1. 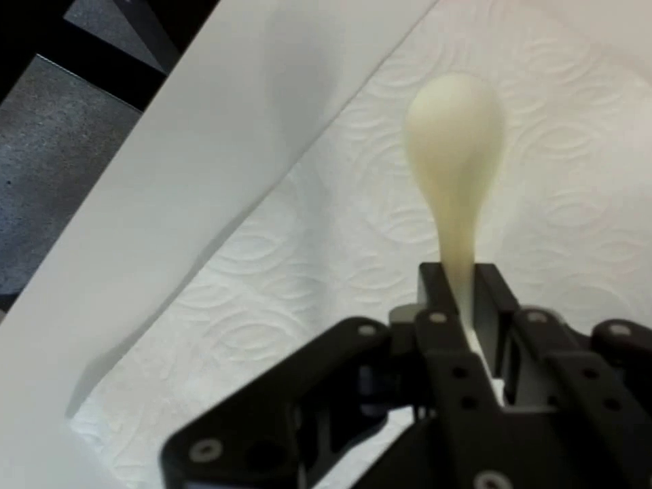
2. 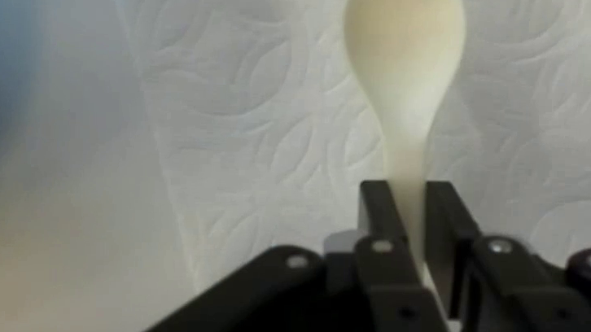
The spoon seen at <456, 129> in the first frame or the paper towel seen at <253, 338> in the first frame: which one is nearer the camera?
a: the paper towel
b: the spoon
b
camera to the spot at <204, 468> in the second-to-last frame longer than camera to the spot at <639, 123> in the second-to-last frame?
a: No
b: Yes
a
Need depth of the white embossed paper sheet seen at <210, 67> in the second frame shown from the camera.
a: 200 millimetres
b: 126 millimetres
a
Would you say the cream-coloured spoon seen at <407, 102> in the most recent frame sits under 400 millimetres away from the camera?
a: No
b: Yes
b
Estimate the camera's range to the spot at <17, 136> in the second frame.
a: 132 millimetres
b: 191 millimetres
b
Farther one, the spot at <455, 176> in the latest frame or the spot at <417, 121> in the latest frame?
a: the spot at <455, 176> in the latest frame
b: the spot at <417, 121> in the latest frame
a
